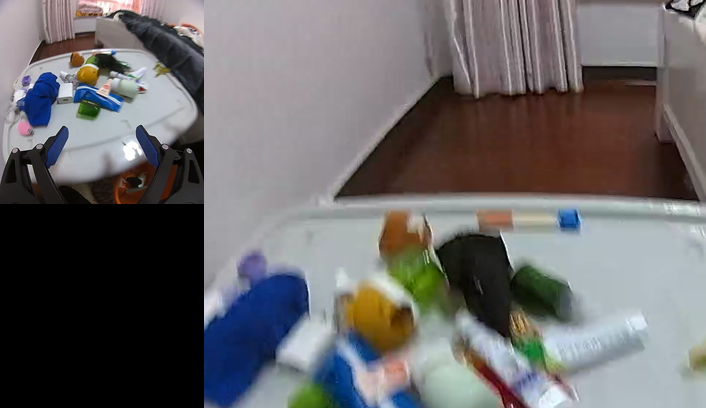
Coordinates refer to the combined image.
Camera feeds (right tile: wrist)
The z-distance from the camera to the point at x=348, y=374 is 32.4 cm.
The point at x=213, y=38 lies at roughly 78.9 cm from the camera.
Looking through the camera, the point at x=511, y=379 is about 29.7 cm away.
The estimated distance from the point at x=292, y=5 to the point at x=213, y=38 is 31.0 cm.
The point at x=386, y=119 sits 162.3 cm from the camera.
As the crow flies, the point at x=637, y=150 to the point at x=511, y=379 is 131.1 cm.
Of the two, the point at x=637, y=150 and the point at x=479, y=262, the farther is the point at x=637, y=150.
